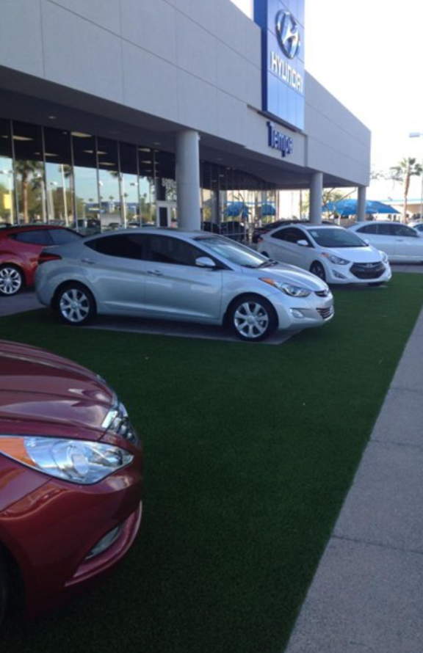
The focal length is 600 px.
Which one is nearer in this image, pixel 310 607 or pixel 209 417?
pixel 310 607

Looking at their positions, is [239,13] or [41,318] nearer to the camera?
[41,318]

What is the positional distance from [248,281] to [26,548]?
6.39 meters

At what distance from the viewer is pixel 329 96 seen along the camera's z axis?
1396 inches

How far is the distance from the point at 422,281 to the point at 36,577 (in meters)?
16.2

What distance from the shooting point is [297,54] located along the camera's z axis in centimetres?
2714

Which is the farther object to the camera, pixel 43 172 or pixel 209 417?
pixel 43 172

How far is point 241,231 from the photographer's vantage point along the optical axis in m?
37.0

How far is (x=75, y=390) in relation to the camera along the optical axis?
121 inches

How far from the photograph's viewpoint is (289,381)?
21.2ft

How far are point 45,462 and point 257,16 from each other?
23.8 meters

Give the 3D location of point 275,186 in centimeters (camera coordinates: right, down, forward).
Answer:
(487, -1073, 4600)

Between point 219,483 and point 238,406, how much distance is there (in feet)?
5.31

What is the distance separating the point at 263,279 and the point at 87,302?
9.18ft

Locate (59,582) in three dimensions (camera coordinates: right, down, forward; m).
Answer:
(-0.61, 1.04, 2.42)

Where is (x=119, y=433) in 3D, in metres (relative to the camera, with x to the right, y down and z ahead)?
(-0.45, 0.53, 2.96)

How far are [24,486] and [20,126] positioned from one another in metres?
17.8

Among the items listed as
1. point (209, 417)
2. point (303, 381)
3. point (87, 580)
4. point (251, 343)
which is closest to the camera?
point (87, 580)

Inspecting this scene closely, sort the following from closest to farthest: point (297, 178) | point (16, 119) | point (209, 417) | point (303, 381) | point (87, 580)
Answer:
point (87, 580), point (209, 417), point (303, 381), point (16, 119), point (297, 178)

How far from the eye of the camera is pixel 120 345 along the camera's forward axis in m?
8.12

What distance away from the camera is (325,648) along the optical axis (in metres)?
2.59

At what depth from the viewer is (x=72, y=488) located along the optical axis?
2.44m

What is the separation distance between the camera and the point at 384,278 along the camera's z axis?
48.1 feet
